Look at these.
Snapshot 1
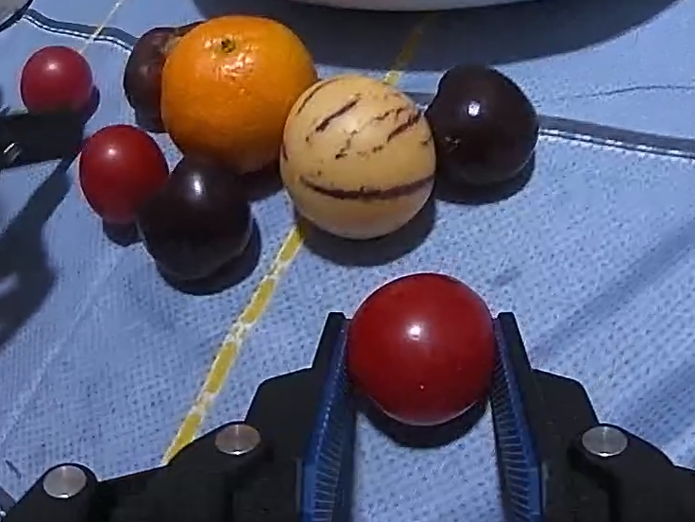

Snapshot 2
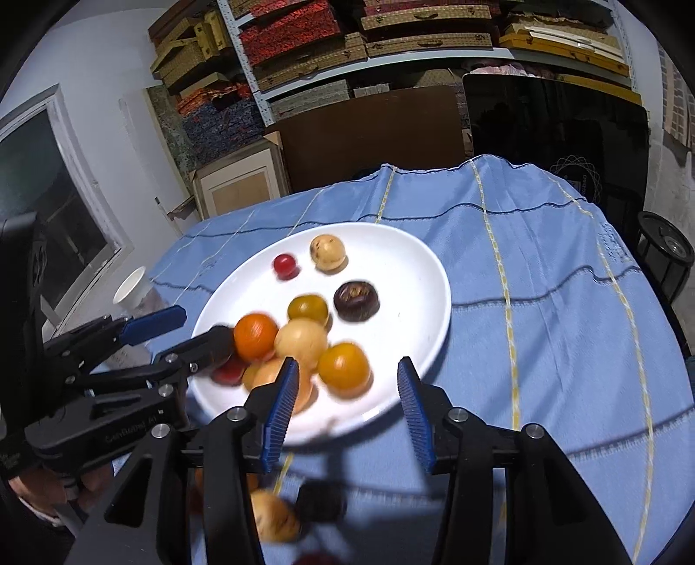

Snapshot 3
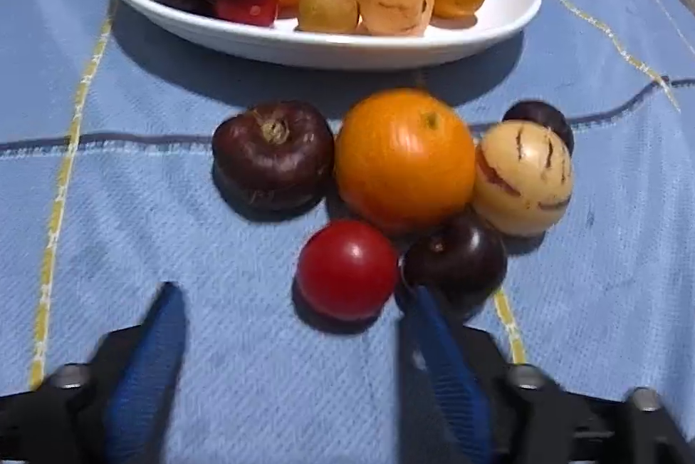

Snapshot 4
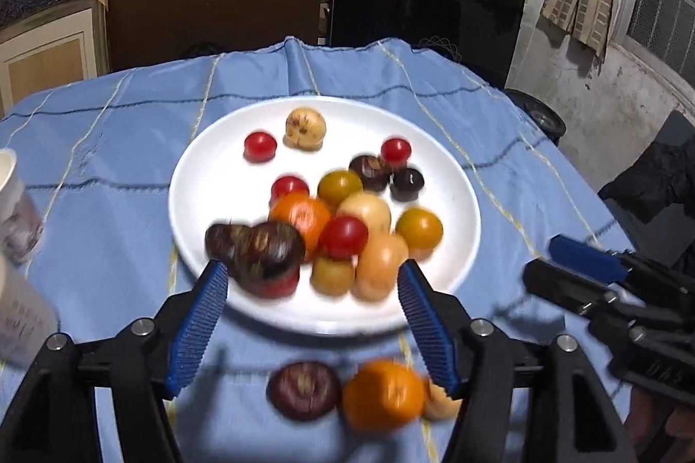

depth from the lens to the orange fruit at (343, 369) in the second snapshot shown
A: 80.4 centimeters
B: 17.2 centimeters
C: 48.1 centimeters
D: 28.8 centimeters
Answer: B
